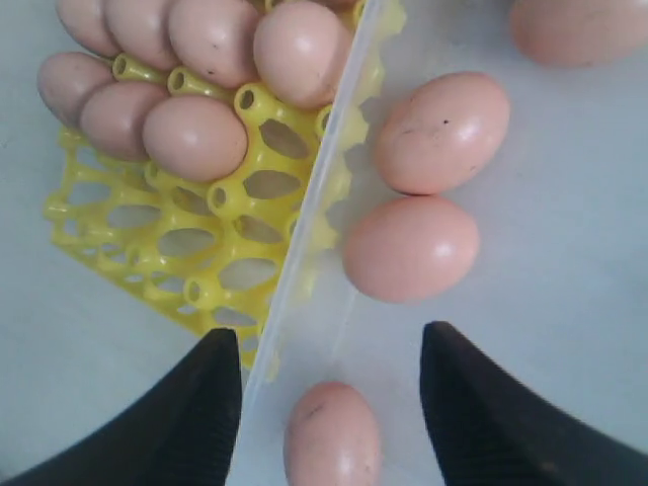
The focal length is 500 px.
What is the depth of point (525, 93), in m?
0.215
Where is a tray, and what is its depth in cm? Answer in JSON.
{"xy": [192, 253], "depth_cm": 27.9}
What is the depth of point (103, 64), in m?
0.286
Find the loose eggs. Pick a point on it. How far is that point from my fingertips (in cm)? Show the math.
Where the fingertips would meet: at (328, 363), depth ~ 12.0 cm
Loose eggs: at (410, 248), depth ~ 19.2 cm
Ahead = object depth - fingertip depth = 19.2 - 12.0 = 7.2 cm
Right of the fingertips ~ 3.2 cm
Down from the fingertips ~ -2.4 cm
Distance = sqrt(ahead**2 + right**2 + down**2) = sqrt(7.2**2 + 3.2**2 + (-2.4)**2) = 8.2 cm
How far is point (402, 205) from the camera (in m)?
0.203
